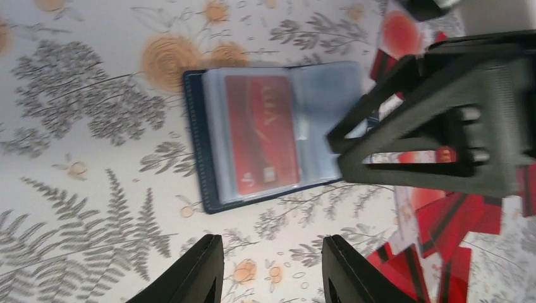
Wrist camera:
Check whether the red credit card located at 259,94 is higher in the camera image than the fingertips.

yes

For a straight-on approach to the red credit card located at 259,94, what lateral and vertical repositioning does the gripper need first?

left by 0.011m; up by 0.023m

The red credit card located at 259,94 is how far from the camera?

around 0.205m

